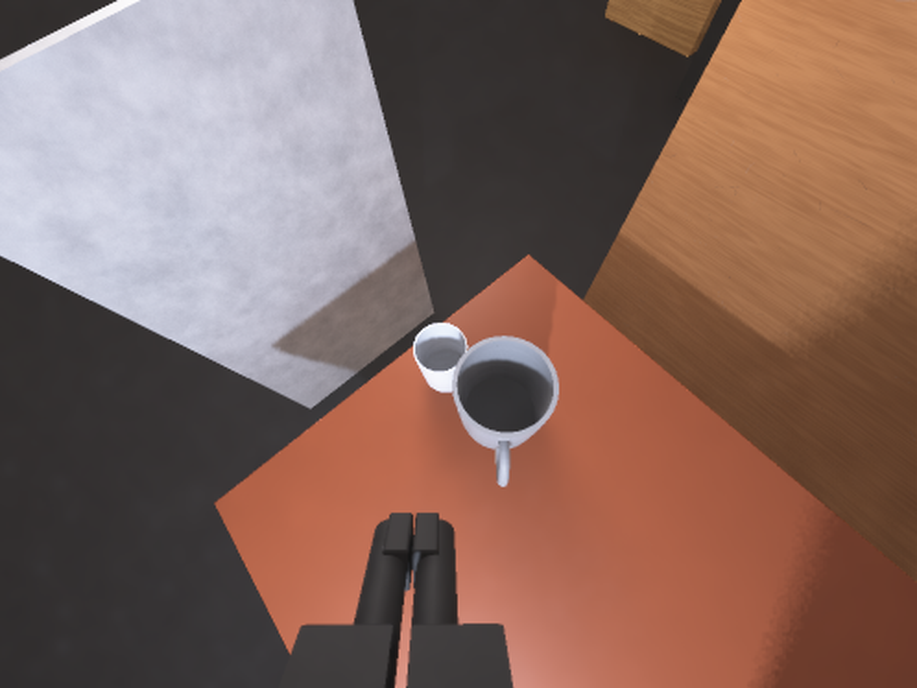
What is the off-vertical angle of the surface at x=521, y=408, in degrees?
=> 89
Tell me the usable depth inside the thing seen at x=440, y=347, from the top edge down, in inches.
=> 3
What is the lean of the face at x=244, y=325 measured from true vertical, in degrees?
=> 0
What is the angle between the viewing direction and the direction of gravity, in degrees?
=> 23
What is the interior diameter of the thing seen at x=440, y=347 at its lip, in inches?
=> 2
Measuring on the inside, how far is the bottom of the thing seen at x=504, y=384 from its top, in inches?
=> 4
